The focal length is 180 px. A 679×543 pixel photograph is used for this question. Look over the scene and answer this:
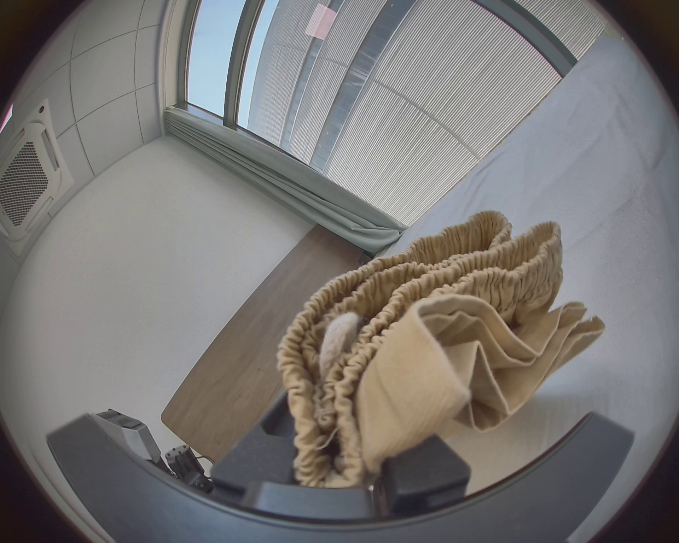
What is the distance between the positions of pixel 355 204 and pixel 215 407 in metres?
1.277

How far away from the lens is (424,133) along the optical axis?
73.0cm

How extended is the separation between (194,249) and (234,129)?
3.377ft

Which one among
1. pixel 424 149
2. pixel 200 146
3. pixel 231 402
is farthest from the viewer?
pixel 200 146

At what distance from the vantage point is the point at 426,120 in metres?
0.684

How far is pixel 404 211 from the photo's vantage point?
1055 mm

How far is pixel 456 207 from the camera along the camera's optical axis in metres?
0.603

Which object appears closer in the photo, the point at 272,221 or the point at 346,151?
the point at 346,151

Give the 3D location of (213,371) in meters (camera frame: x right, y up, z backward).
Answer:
(-0.571, -0.452, -0.674)

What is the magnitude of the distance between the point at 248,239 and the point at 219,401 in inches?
35.75

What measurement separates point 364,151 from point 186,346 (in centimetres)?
138.4

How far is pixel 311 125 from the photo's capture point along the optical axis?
3.111 ft

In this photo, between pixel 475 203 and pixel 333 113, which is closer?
pixel 475 203

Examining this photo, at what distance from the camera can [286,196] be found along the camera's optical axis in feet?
3.792

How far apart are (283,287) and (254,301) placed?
177 millimetres

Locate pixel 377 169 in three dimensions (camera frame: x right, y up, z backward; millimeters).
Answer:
(227, 593, -963)

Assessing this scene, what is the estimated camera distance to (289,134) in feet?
3.419

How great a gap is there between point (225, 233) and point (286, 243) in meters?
0.399

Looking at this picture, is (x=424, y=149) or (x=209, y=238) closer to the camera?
(x=424, y=149)

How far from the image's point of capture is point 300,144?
1061mm

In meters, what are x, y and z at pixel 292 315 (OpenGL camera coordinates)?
(-0.240, -0.228, -0.932)

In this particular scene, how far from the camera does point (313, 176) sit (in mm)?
1028

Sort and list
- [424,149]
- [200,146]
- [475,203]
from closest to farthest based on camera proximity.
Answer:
[475,203]
[424,149]
[200,146]
